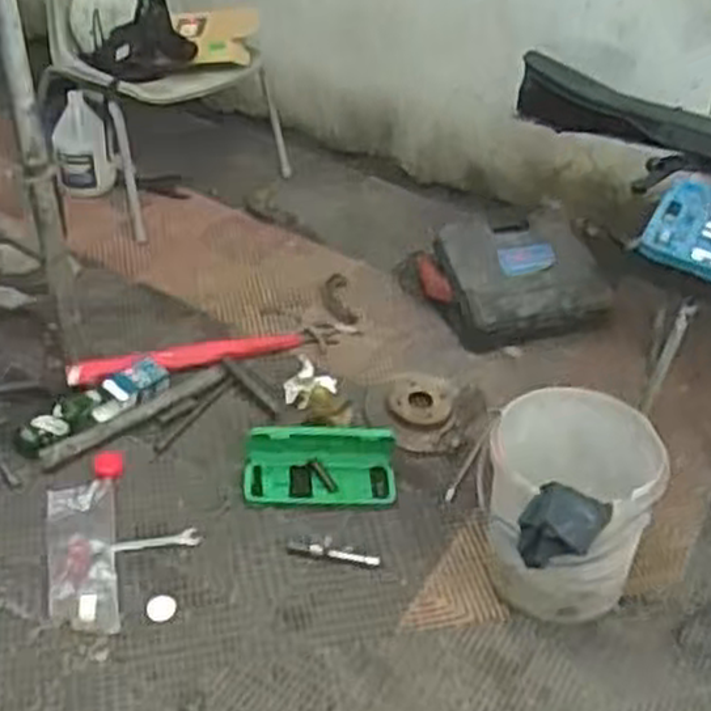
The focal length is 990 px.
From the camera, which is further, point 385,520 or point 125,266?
point 125,266

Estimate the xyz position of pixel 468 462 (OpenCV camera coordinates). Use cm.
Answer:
(23.2, 21.7, 206.6)

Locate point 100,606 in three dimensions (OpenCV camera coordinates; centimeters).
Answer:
(-42.9, 41.8, 176.2)

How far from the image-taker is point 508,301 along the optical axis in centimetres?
231.5

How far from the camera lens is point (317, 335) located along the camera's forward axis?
2.320 m

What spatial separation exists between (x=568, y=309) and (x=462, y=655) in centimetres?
93.2

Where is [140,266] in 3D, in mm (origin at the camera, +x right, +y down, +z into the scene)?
(-542, -228, 2530)

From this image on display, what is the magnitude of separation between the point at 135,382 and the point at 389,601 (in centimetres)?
69.1

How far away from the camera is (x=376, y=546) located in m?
1.919

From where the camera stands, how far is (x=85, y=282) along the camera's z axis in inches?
92.80

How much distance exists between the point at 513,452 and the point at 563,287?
734 millimetres

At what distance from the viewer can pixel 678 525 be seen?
2029 mm

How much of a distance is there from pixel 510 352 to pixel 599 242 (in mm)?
553

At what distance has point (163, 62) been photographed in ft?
8.096

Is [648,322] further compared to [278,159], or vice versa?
[278,159]

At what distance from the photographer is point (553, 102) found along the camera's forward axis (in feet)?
6.868

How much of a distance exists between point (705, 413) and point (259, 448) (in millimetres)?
999

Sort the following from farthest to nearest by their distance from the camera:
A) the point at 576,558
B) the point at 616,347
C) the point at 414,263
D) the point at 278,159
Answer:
the point at 278,159
the point at 414,263
the point at 616,347
the point at 576,558

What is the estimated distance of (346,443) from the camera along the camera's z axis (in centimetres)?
201.2

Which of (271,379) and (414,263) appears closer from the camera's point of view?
(271,379)

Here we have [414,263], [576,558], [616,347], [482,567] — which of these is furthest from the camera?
[414,263]

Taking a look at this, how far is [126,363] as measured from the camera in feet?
6.998

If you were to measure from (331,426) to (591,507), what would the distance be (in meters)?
0.649
